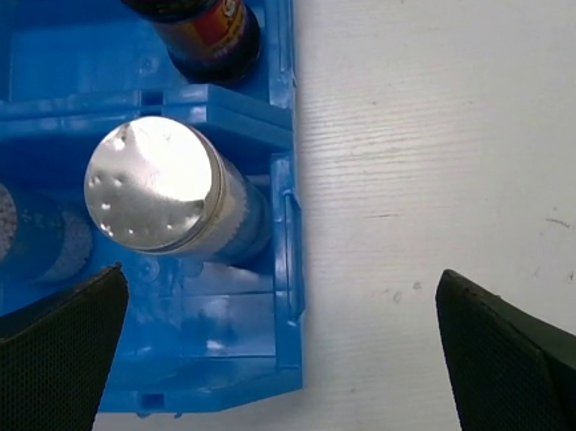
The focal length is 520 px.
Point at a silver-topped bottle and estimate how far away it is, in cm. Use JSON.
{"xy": [164, 196], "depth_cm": 21.6}
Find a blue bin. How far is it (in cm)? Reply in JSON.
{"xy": [11, 56], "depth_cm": 39.7}
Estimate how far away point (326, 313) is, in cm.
35.4
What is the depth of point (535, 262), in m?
0.34
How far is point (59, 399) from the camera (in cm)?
11.0
